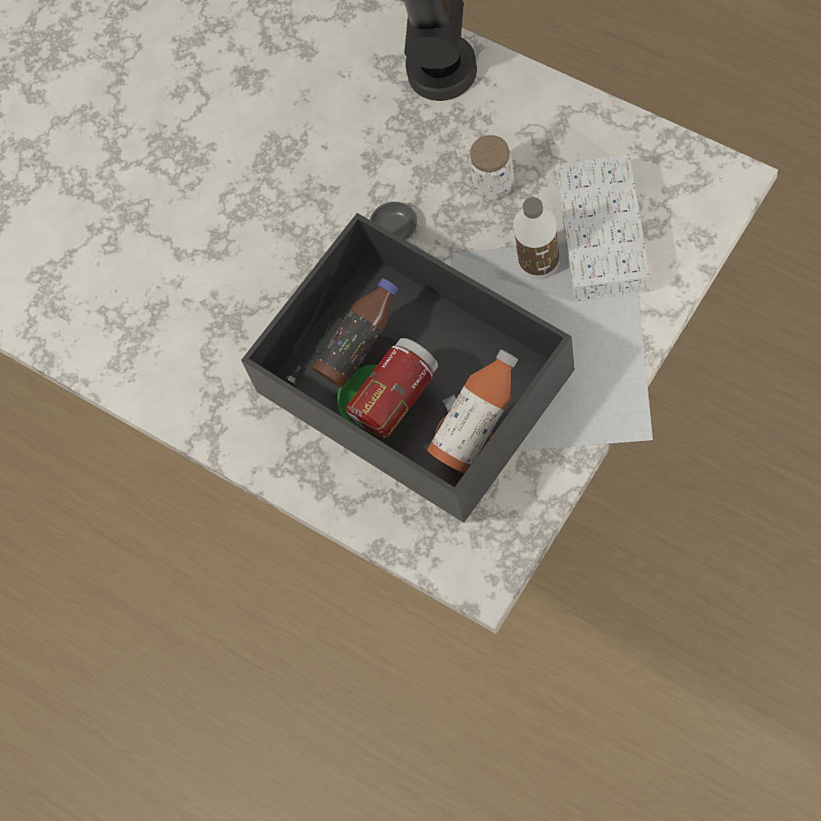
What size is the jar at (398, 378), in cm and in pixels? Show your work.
Real size ~ 15.3 cm
Endpoints: (361, 429), (422, 347)
Apparent size = sqrt((422 - 361)**2 + (429 - 347)**2) = 102 px
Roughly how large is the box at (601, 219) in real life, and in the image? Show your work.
Real size ~ 23.1 cm
Endpoints: (593, 158), (613, 296)
Apparent size = sqrt((613 - 593)**2 + (296 - 158)**2) = 139 px
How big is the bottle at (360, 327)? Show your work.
Real size ~ 18.0 cm
Endpoints: (327, 379), (390, 282)
Apparent size = sqrt((390 - 327)**2 + (379 - 282)**2) = 116 px
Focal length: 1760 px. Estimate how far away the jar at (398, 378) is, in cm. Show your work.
Depth = focal length * real size / apparent size = 1760 * 15.3 / 102 = 264.0 cm
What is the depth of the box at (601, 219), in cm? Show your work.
Depth = focal length * real size / apparent size = 1760 * 23.1 / 139 = 292.5 cm
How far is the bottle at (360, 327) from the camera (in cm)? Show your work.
Depth = focal length * real size / apparent size = 1760 * 18.0 / 116 = 273.1 cm
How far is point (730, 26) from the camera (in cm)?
401.9
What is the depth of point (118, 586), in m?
3.66
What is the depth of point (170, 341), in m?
2.83
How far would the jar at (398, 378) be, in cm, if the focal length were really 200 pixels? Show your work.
Depth = focal length * real size / apparent size = 200 * 15.3 / 102 = 30.0 cm
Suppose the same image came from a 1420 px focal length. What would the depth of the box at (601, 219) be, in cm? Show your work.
Depth = focal length * real size / apparent size = 1420 * 23.1 / 139 = 236.0 cm
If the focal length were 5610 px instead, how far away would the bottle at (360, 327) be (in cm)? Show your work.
Depth = focal length * real size / apparent size = 5610 * 18.0 / 116 = 870.5 cm
